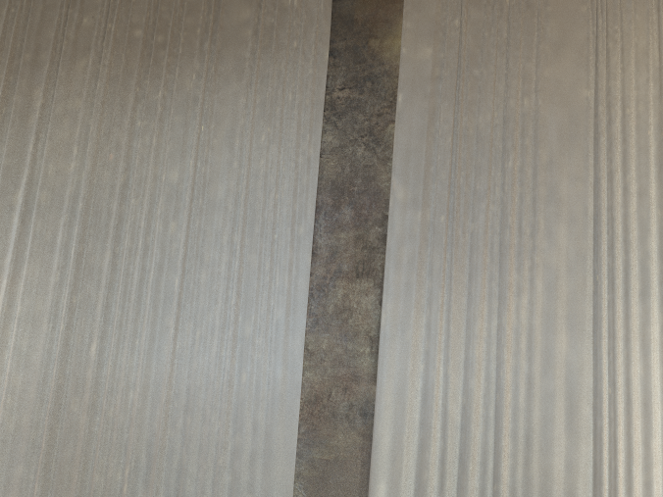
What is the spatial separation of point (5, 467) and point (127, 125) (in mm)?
4545

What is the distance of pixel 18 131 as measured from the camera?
38.5 feet

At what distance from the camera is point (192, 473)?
32.6 ft

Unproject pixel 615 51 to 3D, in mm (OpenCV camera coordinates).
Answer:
(3695, -2552, 11305)

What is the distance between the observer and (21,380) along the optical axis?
10535mm

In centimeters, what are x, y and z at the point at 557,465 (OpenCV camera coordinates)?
(258, 247, 956)

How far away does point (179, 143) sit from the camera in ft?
37.6

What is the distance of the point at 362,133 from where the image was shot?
11451 mm

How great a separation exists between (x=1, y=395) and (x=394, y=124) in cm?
598

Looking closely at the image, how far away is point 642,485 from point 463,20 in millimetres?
6361

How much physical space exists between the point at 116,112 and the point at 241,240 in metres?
2.51

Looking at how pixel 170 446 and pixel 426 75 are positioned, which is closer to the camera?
pixel 170 446

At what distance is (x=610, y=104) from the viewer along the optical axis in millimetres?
11067

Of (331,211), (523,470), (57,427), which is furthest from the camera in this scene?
(331,211)

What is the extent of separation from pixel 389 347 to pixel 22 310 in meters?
4.55

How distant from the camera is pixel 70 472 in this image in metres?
10.1

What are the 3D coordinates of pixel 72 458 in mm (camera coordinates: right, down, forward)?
(-3057, 2479, 10155)

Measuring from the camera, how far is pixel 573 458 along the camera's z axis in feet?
31.4

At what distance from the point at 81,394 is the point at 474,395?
469 centimetres

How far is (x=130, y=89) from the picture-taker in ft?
38.7

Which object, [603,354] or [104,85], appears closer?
[603,354]

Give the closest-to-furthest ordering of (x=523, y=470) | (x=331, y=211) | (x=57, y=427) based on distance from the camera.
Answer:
1. (x=523, y=470)
2. (x=57, y=427)
3. (x=331, y=211)

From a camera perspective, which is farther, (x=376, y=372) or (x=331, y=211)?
(x=331, y=211)
